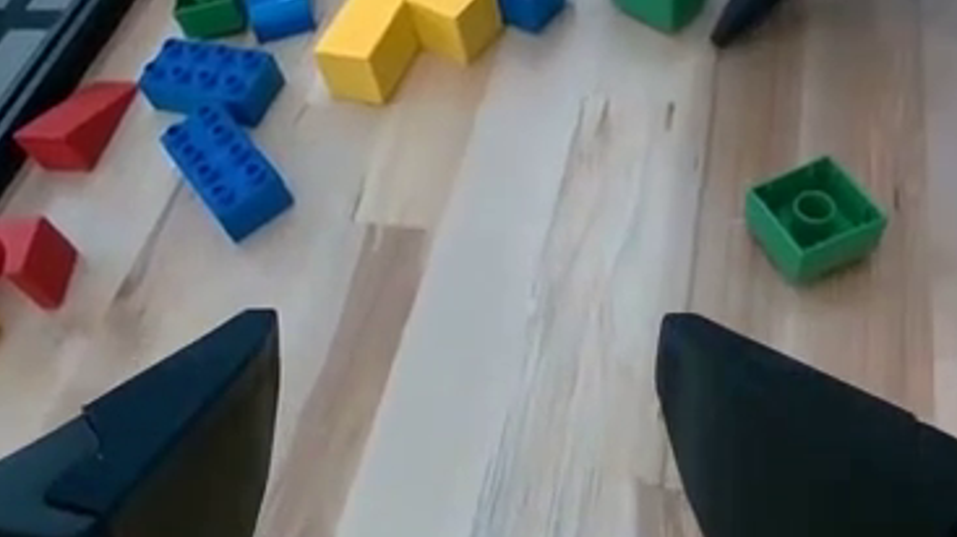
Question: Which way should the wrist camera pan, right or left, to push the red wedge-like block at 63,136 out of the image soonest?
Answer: Right.

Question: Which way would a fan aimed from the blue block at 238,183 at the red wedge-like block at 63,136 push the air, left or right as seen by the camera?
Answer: Left.

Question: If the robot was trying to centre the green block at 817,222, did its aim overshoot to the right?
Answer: No.

